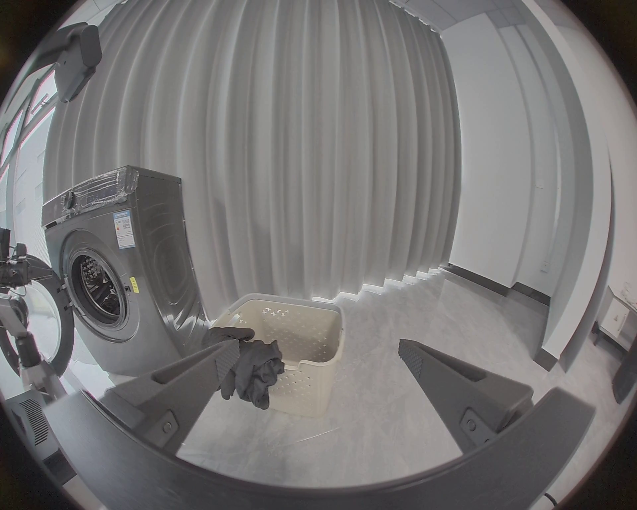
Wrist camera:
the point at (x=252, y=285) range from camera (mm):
1006
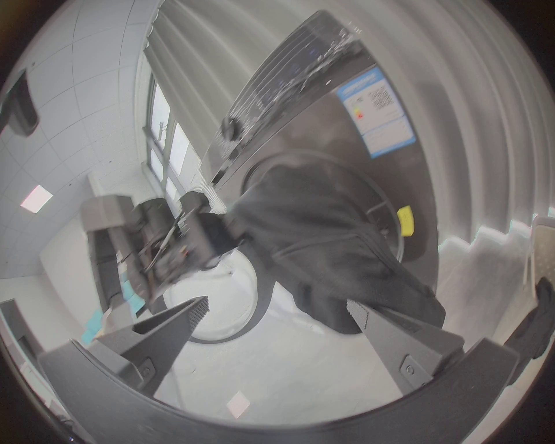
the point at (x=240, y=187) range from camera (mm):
418
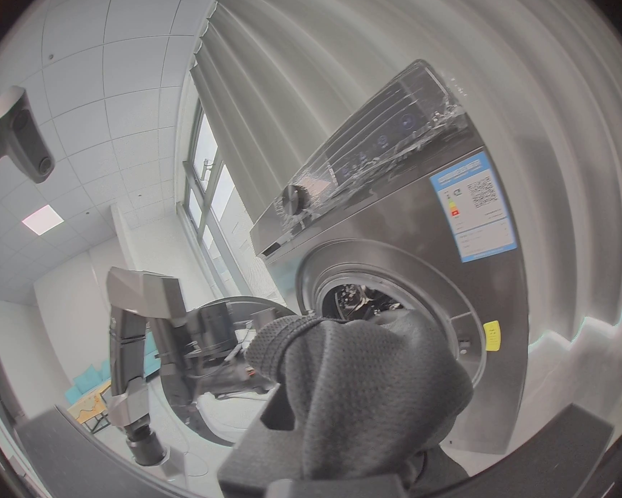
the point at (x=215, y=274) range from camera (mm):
3435
